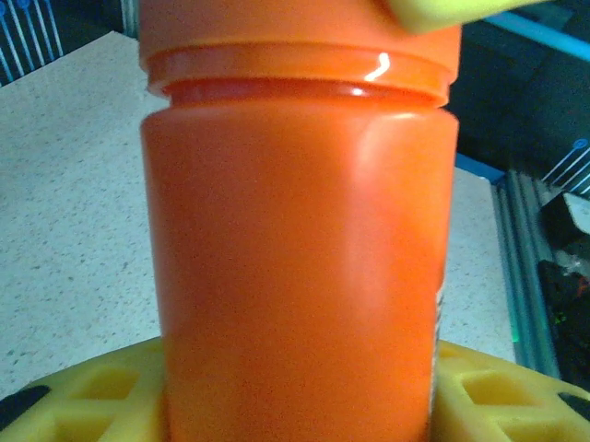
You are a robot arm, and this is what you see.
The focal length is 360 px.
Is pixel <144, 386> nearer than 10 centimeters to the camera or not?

yep

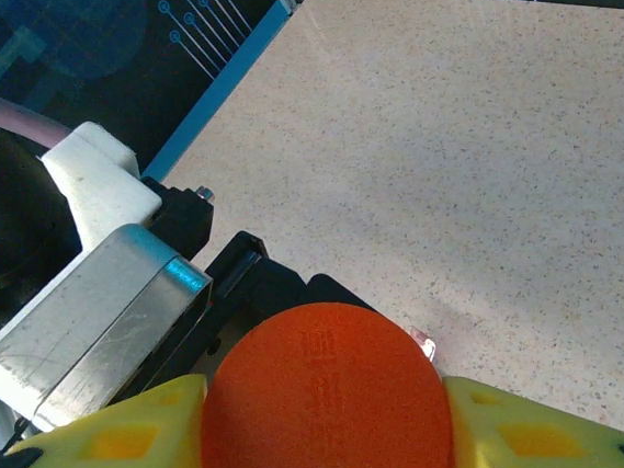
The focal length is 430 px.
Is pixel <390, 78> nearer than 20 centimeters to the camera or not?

nope

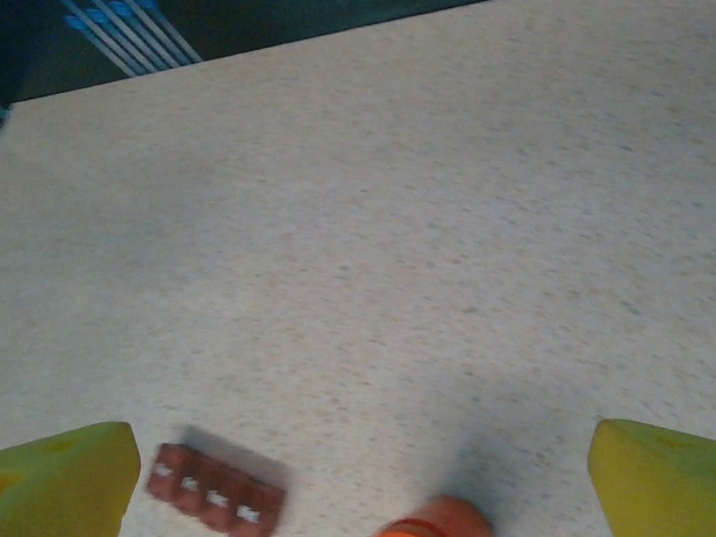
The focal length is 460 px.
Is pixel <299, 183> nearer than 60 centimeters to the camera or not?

yep

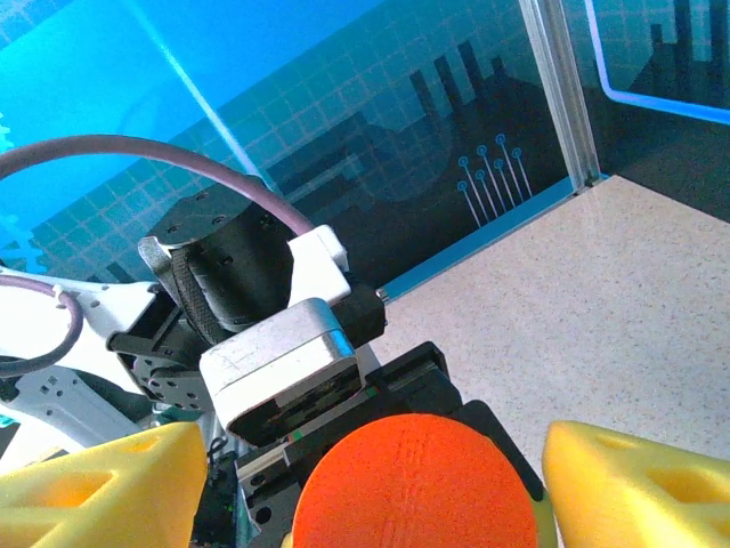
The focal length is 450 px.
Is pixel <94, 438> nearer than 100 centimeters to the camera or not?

yep

